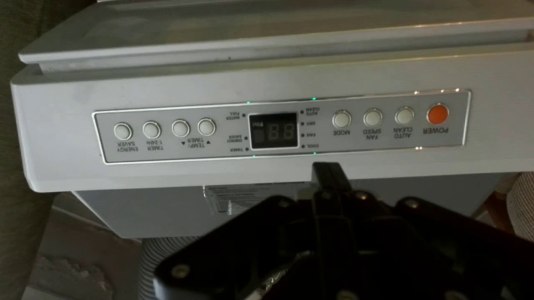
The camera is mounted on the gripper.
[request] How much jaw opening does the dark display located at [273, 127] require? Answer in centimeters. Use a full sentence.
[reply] The dark display located at [273, 127] is approximately 3.9 centimeters in width.
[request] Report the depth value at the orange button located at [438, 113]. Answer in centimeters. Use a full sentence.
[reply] The range from the camera to the orange button located at [438, 113] is 25.0 centimeters.
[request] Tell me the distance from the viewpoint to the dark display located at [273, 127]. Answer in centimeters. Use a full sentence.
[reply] Relative to the camera, the dark display located at [273, 127] sits at a depth of 26.0 centimeters.
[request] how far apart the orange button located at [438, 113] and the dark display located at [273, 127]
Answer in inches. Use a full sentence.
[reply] The real-world distance between the orange button located at [438, 113] and the dark display located at [273, 127] is approximately 5.3 inches.
